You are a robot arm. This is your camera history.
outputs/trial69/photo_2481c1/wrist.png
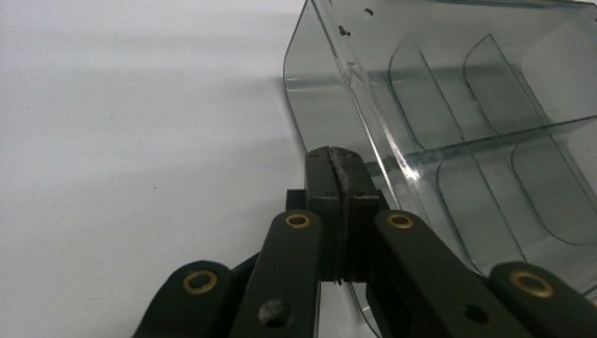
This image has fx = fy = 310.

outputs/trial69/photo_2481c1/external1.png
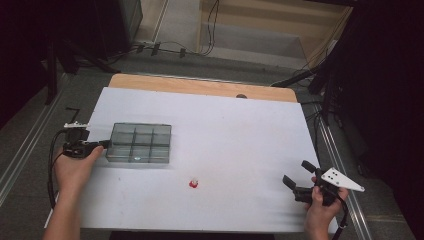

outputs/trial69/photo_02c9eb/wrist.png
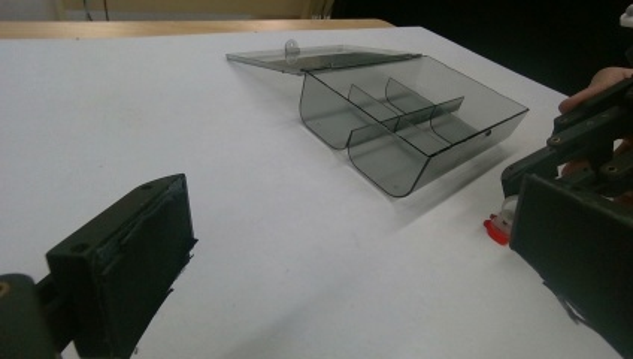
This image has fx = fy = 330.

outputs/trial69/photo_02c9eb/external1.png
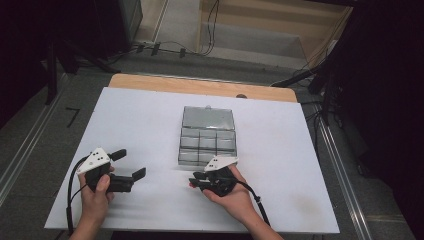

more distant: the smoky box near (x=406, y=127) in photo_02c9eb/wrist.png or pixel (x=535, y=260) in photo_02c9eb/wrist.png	the smoky box near (x=406, y=127) in photo_02c9eb/wrist.png
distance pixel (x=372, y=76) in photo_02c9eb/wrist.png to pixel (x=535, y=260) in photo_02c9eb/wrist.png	27.6 cm
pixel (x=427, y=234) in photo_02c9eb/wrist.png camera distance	21.4 cm
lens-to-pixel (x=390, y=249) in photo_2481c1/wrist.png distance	6.5 cm
